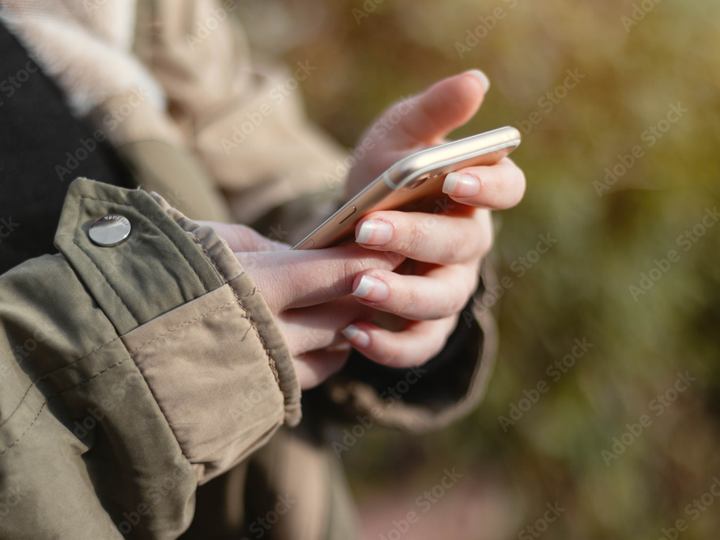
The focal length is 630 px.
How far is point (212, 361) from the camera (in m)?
0.235
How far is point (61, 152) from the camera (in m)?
0.285
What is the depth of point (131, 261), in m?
0.232
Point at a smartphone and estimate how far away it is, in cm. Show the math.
Location: (413, 183)
Edge pixels: (293, 248), (517, 129)
Size in the image = sqrt((517 - 293)**2 + (248 - 129)**2) = 254 px
Real size ~ 10.0 cm
Depth = focal length * real size / size in the image = 630 * 10.0 / 254 = 24.8 cm
